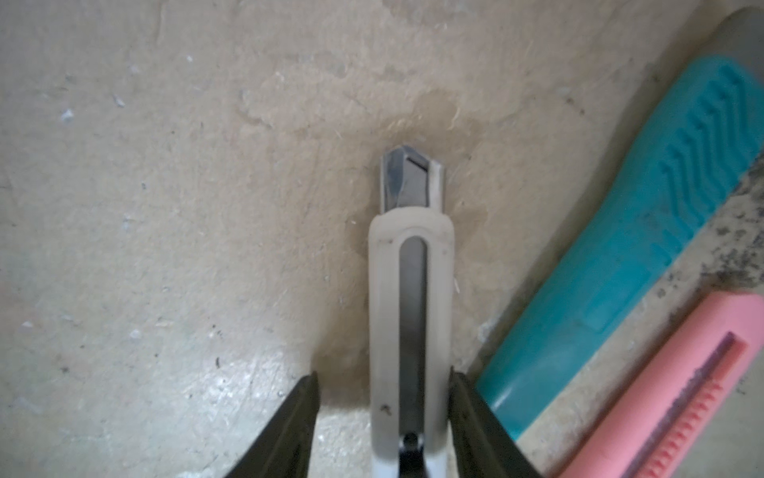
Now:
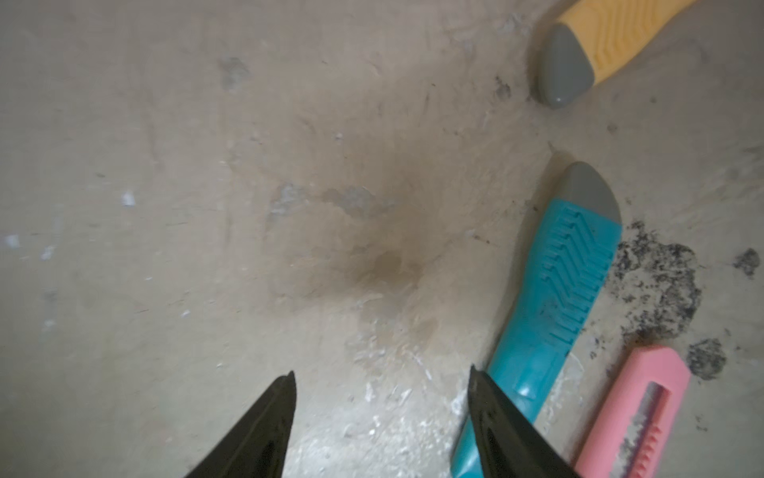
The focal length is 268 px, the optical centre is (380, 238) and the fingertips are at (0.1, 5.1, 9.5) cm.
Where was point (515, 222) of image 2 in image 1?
[625, 93]
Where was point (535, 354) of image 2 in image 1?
[620, 272]
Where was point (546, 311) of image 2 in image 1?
[652, 215]
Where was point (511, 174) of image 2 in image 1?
[640, 15]
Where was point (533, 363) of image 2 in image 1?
[614, 284]
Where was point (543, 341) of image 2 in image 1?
[636, 257]
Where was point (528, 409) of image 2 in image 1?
[588, 343]
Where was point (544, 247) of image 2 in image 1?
[675, 123]
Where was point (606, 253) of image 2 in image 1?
[751, 150]
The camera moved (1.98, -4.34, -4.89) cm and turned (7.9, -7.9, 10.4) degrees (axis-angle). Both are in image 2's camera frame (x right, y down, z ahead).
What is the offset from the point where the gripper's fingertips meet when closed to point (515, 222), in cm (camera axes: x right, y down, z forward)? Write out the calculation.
Same point in image 1: (625, 93)
Lens distortion: small
With the camera's turn undone = (625, 93) rotated by (-7.9, 7.9, -10.4) degrees = (648, 75)
Disparity in y = 75 - 222 = -147 px
Pixels from centre = 75 - 238 = -163 px
Depth = (focal length · move down - pixels from centre · move ahead) / disparity = (268 · (-4.34) - (-163) · (-4.89)) / (-147) = (-1163.12 - 797.07) / (-147) = -1960.19 / (-147) = 13.3 cm
Right of the camera = (x - centre x) · depth / focal length = (515 - 380) · 13.3 / 268 = 6.7 cm
Down from the camera = (y - centre y) · depth / focal length = (222 - 238) · 13.3 / 268 = -0.8 cm
From the fingertips = (right, down, depth) - fingertips = (6.7, -0.8, 13.3) - (0.1, 5.1, 9.5) = (6.6, -5.9, 3.8) cm
Between the fingers? no
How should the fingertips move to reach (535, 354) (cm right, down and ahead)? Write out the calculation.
Same point in image 1: (620, 272)
Lens distortion: small
With the camera's turn undone = (620, 272) rotated by (-7.9, 7.9, -10.4) degrees = (708, 263)
Disparity in x = 708 - 535 = 173 px
Pixels from centre = 708 - 380 = 328 px
Depth = (focal length · move right - pixels from centre · move ahead) / disparity = (268 · 1.98 - 328 · (-4.89)) / 173 = (530.64 - (-1603.92)) / 173 = 2134.56 / 173 = 12.3 cm
Right of the camera ≈ 7.1 cm
Down from the camera ≈ 5.0 cm
From the fingertips = (right, down, depth) - fingertips = (7.1, 5.0, 12.3) - (0.1, 5.1, 9.5) = (7.0, -0.1, 2.8) cm
Between the fingers? no
